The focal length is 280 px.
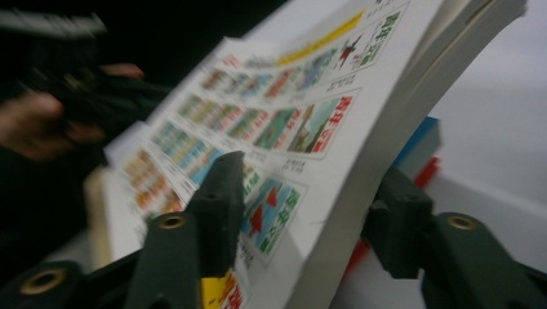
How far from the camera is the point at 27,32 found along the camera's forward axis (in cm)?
23.7

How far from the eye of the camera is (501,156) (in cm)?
16.5

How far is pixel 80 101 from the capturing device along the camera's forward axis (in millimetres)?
248

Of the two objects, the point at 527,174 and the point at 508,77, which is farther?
the point at 508,77

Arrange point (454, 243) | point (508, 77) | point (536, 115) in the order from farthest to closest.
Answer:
point (508, 77) > point (536, 115) > point (454, 243)

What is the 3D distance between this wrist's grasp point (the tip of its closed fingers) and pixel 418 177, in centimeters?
9.8

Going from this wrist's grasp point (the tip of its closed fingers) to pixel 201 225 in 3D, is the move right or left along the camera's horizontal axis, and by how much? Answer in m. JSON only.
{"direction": "left", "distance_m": 0.027}

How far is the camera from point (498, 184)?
0.510 ft

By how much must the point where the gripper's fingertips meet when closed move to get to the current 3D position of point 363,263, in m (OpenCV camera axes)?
(0.043, 0.056, 0.049)

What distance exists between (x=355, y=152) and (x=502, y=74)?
0.198m

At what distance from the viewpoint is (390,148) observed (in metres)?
0.085

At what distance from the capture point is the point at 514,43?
0.219 m

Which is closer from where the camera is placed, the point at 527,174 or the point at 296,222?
the point at 296,222

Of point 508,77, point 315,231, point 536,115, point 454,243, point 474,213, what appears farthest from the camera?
point 508,77

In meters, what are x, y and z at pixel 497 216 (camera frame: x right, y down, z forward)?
(0.117, 0.033, 0.146)

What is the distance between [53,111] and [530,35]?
1.321 ft

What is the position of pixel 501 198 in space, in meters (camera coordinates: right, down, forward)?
(0.123, 0.024, 0.150)

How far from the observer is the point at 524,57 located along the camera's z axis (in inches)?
8.10

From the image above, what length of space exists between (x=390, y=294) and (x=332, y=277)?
8.2cm

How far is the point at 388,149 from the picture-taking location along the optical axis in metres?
0.085

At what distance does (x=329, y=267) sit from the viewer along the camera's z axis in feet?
0.275

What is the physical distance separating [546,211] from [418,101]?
11.4cm

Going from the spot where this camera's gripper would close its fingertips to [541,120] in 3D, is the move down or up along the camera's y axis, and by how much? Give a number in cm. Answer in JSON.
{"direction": "up", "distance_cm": 2.7}

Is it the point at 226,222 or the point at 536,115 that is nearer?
the point at 226,222

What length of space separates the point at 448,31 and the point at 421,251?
6.2 cm

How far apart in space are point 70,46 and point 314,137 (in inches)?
11.12

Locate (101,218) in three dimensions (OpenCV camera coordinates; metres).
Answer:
(-0.218, 0.081, 0.354)
